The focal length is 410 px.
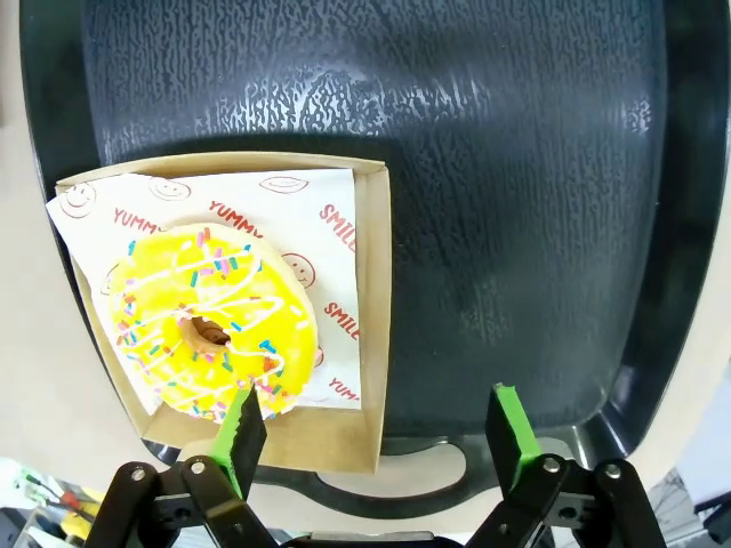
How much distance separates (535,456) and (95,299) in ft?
0.56

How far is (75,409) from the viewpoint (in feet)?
0.78

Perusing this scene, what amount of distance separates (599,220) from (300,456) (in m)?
0.17

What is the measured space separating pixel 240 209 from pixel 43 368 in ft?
0.73

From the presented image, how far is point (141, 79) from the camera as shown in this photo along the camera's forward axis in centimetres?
13.8

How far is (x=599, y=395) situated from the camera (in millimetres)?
200

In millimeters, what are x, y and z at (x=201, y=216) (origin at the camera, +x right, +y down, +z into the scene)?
(-59, -23, 134)

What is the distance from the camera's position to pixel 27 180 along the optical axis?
163 millimetres

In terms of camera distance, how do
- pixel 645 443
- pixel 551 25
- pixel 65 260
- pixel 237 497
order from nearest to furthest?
pixel 237 497
pixel 551 25
pixel 65 260
pixel 645 443

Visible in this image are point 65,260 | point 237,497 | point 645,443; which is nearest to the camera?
point 237,497

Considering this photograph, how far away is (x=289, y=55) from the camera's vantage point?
0.13m

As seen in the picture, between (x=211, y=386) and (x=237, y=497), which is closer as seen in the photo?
(x=237, y=497)

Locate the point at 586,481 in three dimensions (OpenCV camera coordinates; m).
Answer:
(0.054, 0.050, 0.086)

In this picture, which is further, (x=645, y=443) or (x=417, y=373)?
(x=645, y=443)

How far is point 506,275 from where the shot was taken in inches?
6.69

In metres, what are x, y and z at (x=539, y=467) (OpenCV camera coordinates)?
(0.041, 0.045, 0.088)

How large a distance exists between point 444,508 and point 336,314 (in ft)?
0.43

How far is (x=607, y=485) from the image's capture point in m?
0.08

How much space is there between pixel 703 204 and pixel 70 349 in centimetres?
34.3

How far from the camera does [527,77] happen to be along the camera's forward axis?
13.2cm

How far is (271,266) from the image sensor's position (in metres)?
0.14

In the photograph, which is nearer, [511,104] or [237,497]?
[237,497]

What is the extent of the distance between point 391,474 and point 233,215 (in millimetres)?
169
